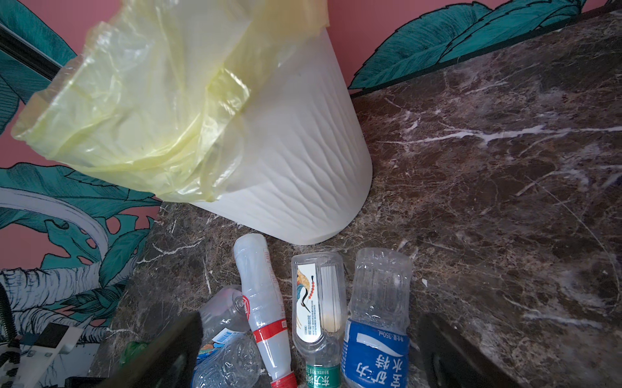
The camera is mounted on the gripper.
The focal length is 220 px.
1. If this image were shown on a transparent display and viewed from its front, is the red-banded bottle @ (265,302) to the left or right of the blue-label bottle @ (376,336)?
left
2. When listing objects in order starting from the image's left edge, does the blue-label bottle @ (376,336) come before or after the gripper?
after
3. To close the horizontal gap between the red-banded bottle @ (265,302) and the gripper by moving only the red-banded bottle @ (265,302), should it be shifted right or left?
right
